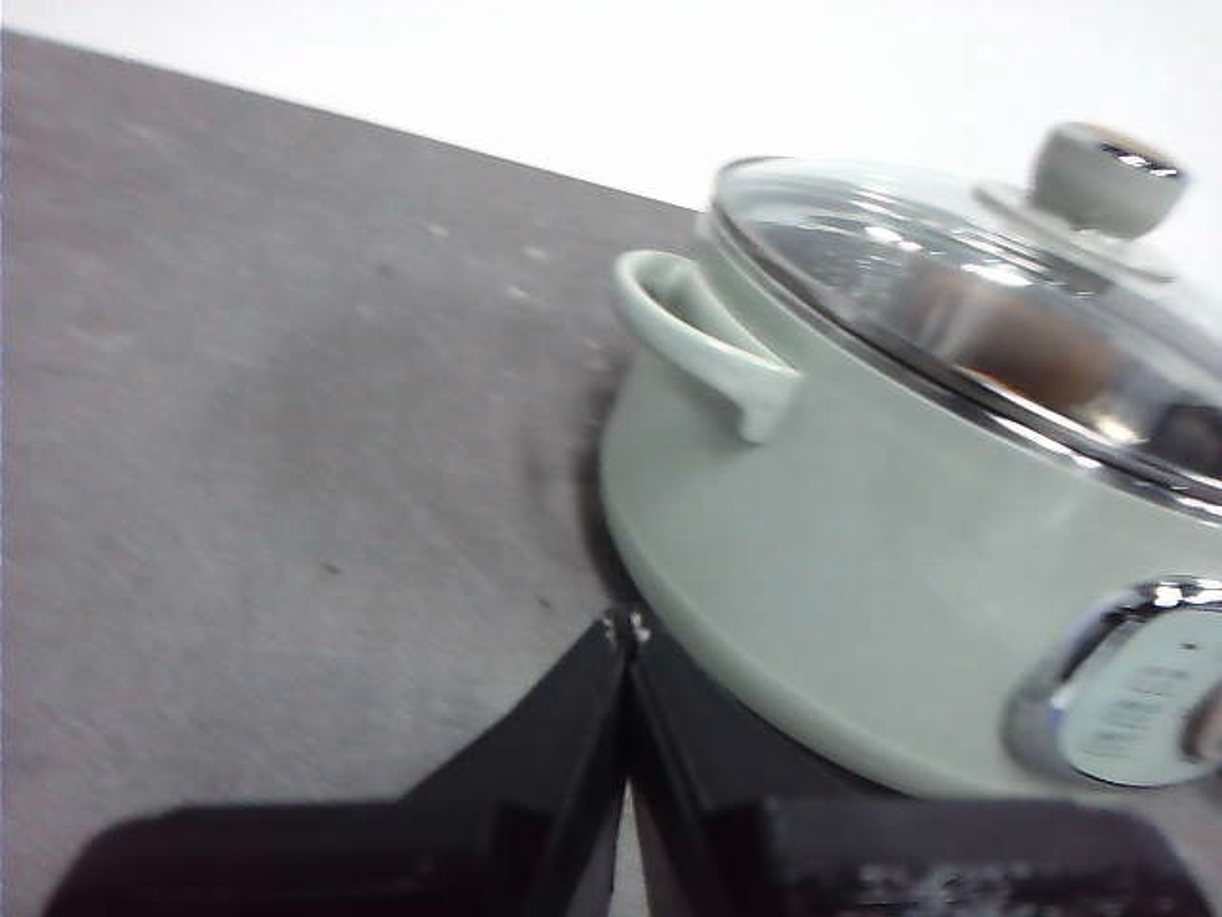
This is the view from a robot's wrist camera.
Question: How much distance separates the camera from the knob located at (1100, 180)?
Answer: 26.2cm

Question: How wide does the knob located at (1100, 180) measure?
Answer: 4.2cm

